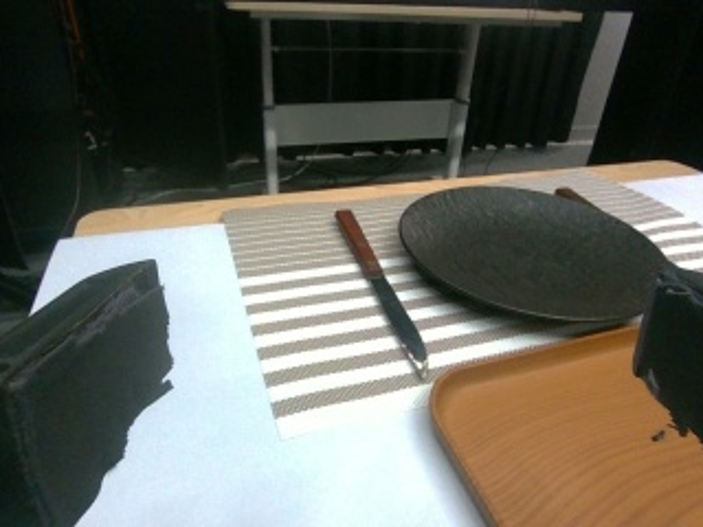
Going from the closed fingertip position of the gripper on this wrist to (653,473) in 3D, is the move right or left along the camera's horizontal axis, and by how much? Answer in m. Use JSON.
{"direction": "right", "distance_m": 0.137}

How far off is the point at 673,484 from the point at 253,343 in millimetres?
235

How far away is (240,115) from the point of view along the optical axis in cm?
206.8

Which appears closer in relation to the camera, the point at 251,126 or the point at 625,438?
the point at 625,438

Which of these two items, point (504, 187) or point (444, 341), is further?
point (504, 187)

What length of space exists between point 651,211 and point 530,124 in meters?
2.24

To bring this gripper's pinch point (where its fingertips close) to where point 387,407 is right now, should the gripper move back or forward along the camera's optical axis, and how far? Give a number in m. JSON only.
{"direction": "forward", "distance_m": 0.147}

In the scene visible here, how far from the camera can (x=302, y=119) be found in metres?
1.79

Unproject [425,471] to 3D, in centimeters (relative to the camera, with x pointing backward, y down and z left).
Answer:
(-22.8, 10.0, -3.5)

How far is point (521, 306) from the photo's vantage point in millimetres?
314

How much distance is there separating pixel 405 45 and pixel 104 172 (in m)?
1.29

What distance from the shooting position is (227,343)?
0.30m

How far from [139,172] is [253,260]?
1873 millimetres

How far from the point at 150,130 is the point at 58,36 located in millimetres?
543

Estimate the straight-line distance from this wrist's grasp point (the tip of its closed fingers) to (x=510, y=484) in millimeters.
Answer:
157

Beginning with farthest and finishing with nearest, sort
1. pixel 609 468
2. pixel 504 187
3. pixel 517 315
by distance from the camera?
pixel 504 187
pixel 517 315
pixel 609 468

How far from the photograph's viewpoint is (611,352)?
300mm

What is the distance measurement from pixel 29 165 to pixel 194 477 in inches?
55.75

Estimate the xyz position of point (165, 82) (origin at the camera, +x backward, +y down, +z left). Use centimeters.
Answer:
(-161.3, -61.3, 62.8)

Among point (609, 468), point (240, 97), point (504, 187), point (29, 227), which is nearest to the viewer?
point (609, 468)

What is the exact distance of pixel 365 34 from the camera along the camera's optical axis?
1944 mm

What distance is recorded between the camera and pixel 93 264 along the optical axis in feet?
1.21

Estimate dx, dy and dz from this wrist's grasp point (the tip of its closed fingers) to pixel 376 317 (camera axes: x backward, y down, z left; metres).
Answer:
(-0.214, 0.029, -0.007)

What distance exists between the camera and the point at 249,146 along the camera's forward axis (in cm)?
217.8

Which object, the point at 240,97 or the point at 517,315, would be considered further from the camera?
the point at 240,97

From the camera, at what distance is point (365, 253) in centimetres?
38.1

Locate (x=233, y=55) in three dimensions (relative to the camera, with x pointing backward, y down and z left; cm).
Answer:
(-191.0, -83.2, 47.0)
